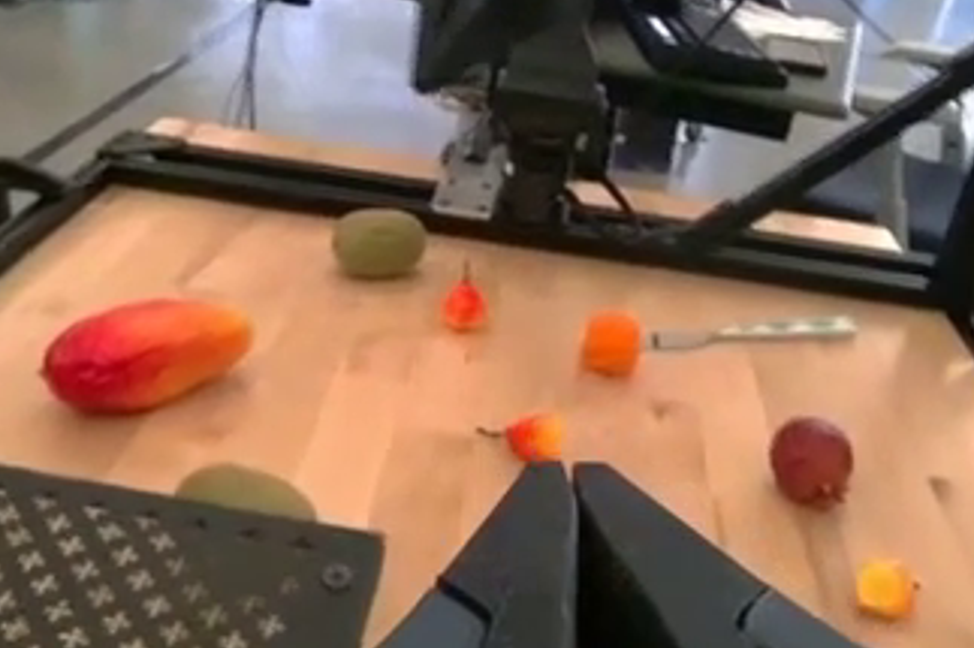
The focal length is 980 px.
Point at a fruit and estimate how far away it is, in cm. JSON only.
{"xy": [152, 348], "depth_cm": 54.9}
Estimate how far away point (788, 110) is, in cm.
113.4
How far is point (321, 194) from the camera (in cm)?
84.0
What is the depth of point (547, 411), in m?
0.619
